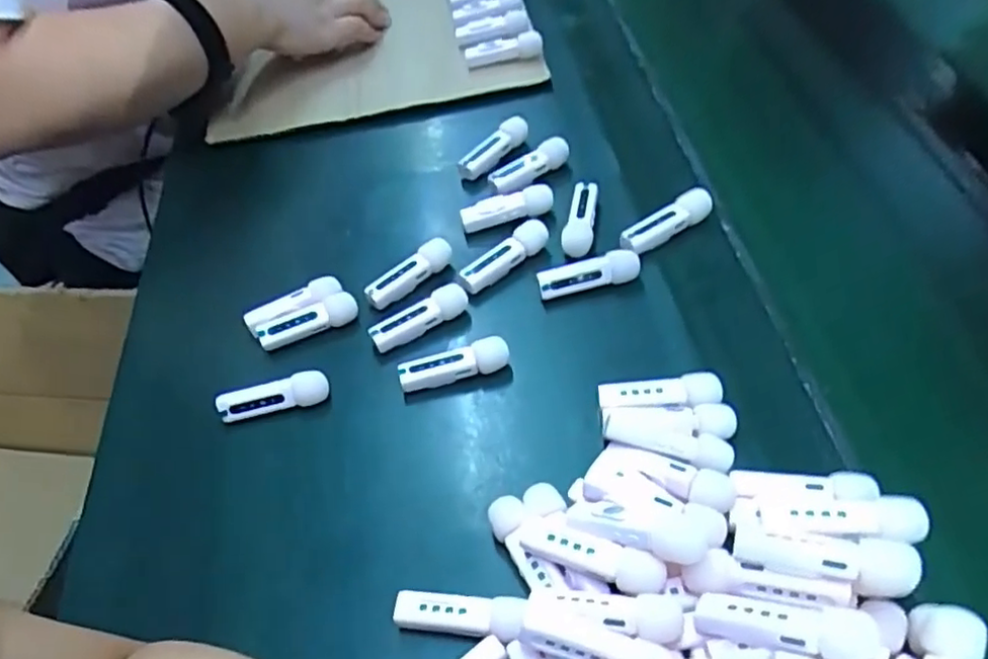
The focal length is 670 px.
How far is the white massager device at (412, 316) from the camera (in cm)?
41.8
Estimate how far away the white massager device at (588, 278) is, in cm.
41.6
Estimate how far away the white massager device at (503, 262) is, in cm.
43.6
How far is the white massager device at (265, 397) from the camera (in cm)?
39.6
